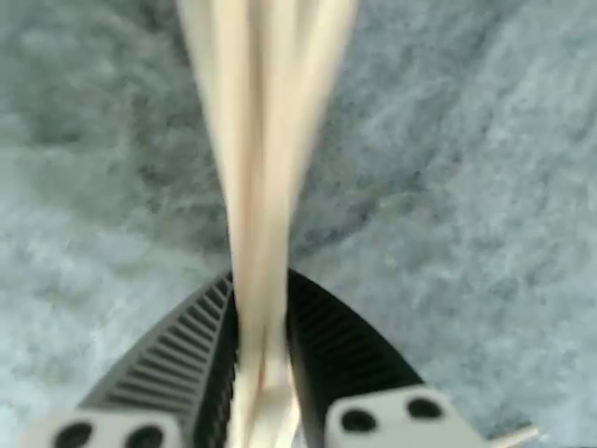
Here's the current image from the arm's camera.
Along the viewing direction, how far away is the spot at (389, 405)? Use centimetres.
7.6 cm.
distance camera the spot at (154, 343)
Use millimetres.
96 mm.
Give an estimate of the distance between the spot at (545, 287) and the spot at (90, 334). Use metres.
0.156 m.
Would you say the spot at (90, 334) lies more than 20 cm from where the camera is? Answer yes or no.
No.
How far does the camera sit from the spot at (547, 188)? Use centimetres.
12.6 cm.
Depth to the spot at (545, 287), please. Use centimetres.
14.9 cm.
